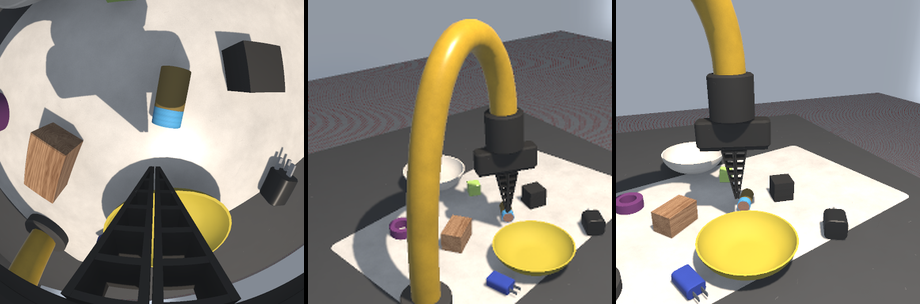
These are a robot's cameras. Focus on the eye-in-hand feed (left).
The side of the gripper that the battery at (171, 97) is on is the right.
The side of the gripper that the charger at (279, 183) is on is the right.
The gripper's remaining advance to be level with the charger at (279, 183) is 2.3 cm.
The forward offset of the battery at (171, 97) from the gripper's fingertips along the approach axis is 2.1 cm.
